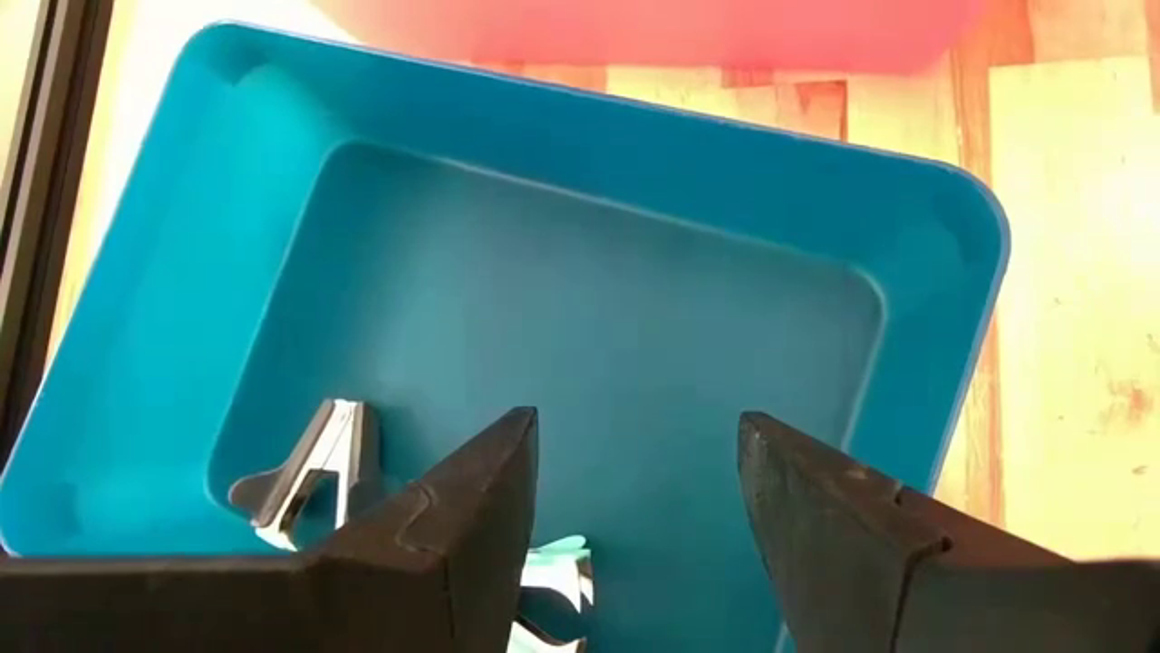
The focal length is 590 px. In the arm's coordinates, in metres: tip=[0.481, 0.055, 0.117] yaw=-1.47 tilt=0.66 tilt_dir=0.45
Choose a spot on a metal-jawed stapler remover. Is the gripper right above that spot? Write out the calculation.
Metal-jawed stapler remover: at (318, 468)
Spot straight below the gripper: (688, 460)
Gap right in the picture ≈ -0.128 m
Gap up in the picture ≈ -0.002 m
Picture right, in the arm's axes = (cos(yaw), sin(yaw)) = (cos(-1.47), sin(-1.47)) = (0.101, -0.995)
Picture up, in the arm's axes = (-sin(yaw), cos(yaw)) = (0.995, 0.101)
Move = gap right × picture right + gap up × picture up = -0.128 × (0.101, -0.995) + (-0.002) × (0.995, 0.101) = (-0.015, 0.127) m
New position = tip + move = (0.481, 0.055) + (-0.015, 0.127) = (0.466, 0.182) m
Distance to move = √((-0.015)² + 0.127²) = 0.128 m
Lined up (within 0.02 m)? 0.128 ≥ 0.02, so no
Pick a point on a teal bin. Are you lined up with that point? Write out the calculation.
Teal bin: at (599, 253)
Spot straight below the gripper: (688, 460)
Gap right in the picture ≈ -0.027 m
Gap up in the picture ≈ 0.072 m
Picture right, in the arm's axes = (cos(yaw), sin(yaw)) = (cos(-1.47), sin(-1.47)) = (0.101, -0.995)
Picture up, in the arm's axes = (-sin(yaw), cos(yaw)) = (0.995, 0.101)
Move = gap right × picture right + gap up × picture up = -0.027 × (0.101, -0.995) + 0.072 × (0.995, 0.101) = (0.069, 0.034) m
New position = tip + move = (0.481, 0.055) + (0.069, 0.034) = (0.550, 0.089) m
Distance to move = √(0.069² + 0.034²) = 0.077 m
Lined up (within 0.02 m)? 0.077 ≥ 0.02, so no
